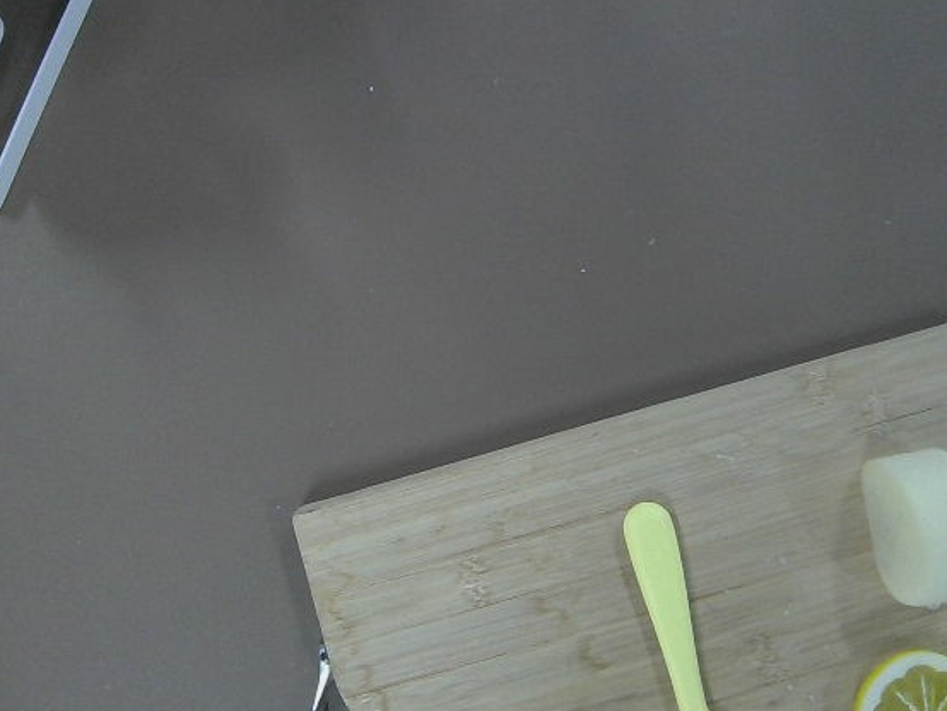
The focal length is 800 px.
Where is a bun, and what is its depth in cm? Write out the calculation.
Pixel: (929, 527)
Opposite edges: (917, 451), (946, 604)
Size in pixels = sqrt((946 - 917)^2 + (604 - 451)^2) = 156 px
Real size: about 6.3 cm
Depth = focal length * real size / size in pixels = 800 * 6.3 / 156 = 32.3 cm
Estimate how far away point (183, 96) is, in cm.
38.2
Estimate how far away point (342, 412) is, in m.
0.374
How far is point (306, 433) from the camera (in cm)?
37.3
